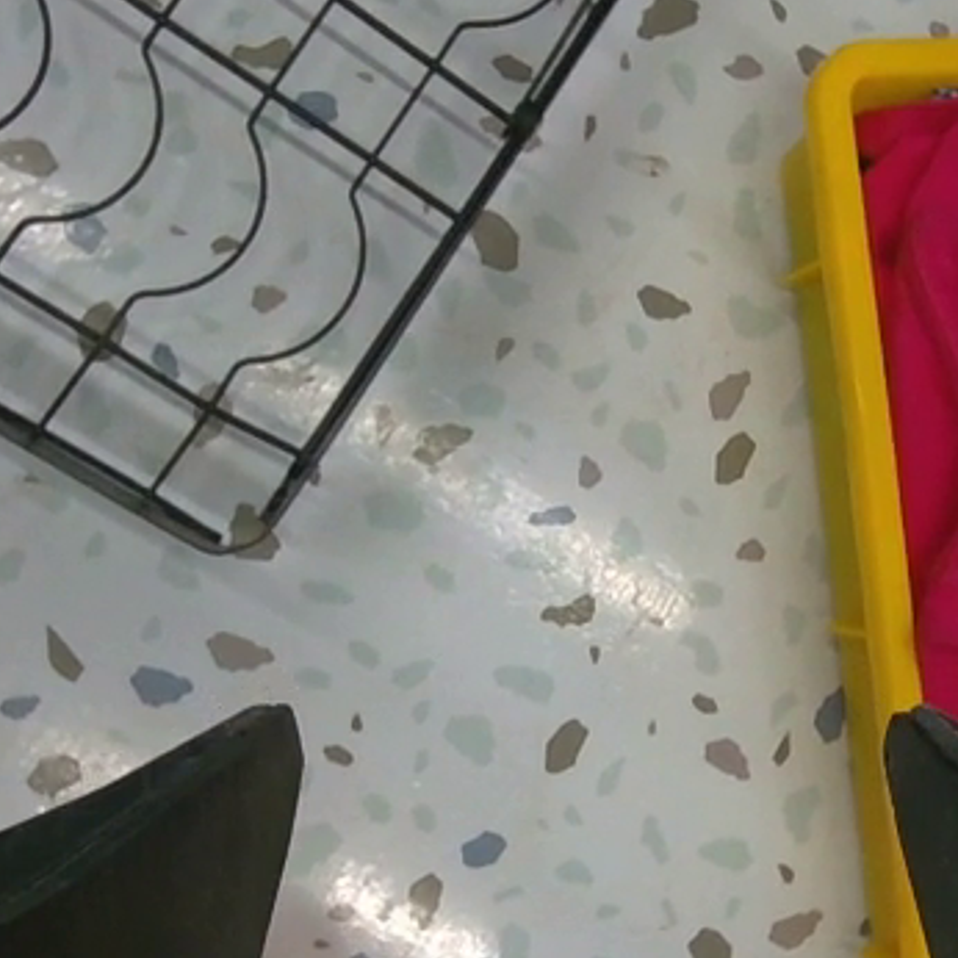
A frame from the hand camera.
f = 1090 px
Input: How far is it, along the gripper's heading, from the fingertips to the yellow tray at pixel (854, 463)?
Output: around 0.170 m
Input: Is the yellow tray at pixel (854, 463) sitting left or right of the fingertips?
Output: right
